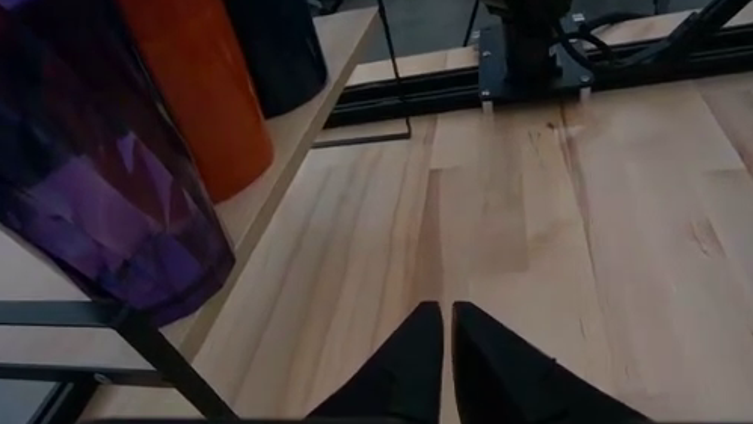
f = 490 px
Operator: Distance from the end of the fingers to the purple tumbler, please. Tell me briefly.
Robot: Approximately 146mm.
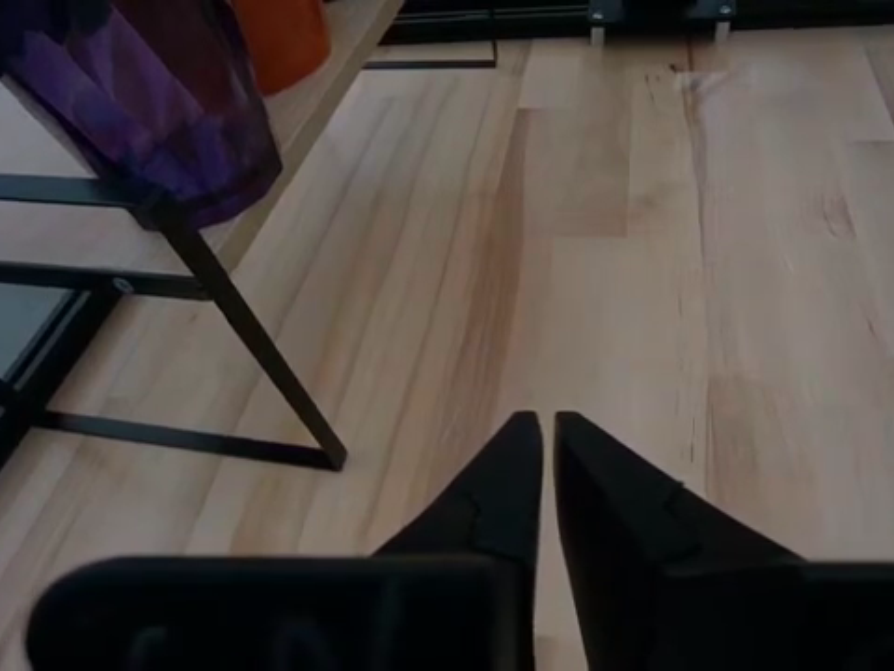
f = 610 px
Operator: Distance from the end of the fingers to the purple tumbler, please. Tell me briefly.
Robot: Approximately 169mm.
